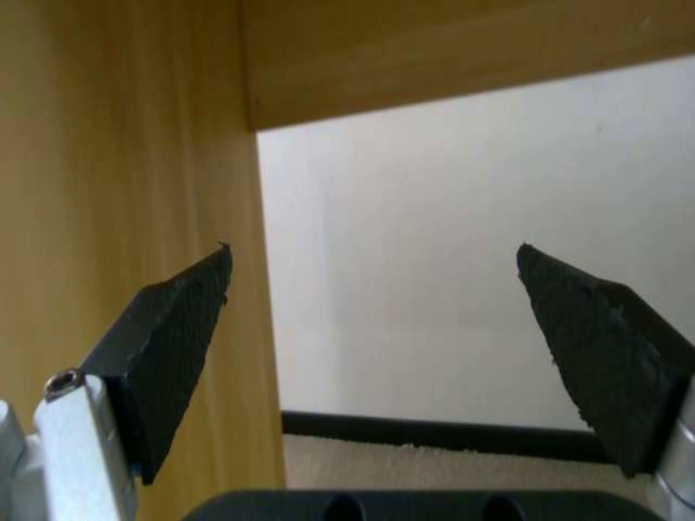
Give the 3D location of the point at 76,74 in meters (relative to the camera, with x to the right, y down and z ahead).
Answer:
(-0.228, -0.119, 0.292)

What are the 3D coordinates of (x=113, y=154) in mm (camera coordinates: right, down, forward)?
(-217, -76, 323)

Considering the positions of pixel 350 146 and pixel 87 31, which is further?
pixel 350 146

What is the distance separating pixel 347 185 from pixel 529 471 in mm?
585

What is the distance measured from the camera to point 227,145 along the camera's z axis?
1.611ft

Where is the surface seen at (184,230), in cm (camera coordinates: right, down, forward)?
(-19.0, -2.8, 40.7)

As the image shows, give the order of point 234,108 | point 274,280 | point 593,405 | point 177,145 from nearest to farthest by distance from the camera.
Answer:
point 593,405, point 177,145, point 234,108, point 274,280

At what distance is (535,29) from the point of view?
1.396 ft

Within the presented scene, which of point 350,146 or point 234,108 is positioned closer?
point 234,108

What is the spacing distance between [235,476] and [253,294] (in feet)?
0.643

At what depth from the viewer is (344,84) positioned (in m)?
0.504

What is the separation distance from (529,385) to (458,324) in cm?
17.0

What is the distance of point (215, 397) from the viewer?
1.480 ft

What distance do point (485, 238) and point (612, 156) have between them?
0.826 ft

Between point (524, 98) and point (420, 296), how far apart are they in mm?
363

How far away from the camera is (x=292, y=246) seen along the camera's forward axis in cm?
85.5

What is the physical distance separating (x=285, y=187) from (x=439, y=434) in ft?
1.828

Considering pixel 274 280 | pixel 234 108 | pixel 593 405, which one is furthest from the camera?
pixel 274 280

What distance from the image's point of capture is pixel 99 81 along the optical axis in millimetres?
312

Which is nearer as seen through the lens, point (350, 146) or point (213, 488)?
point (213, 488)

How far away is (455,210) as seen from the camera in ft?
2.433

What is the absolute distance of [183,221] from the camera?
40.5 cm

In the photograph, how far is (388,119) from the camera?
749mm
